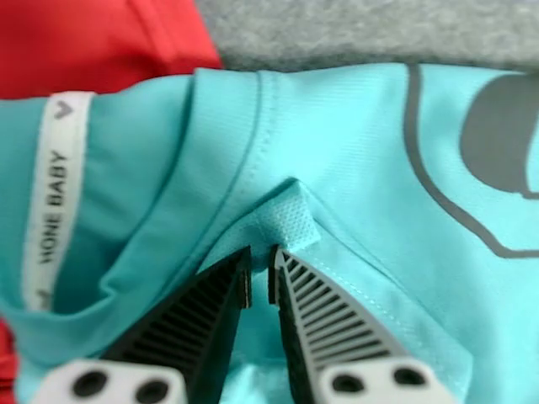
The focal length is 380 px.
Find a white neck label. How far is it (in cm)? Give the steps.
Location: (56, 194)
Endpoints: (38, 310), (70, 93)
Apparent span = √((70 − 38)² + (310 − 93)²) = 219 px
Real span ≈ 7.1 cm
Distance from the camera = focal length × real span / apparent span = 380 × 7.1 / 219 = 12.3 cm
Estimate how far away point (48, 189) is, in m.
0.121
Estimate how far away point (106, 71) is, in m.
0.124
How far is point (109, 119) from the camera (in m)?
0.123
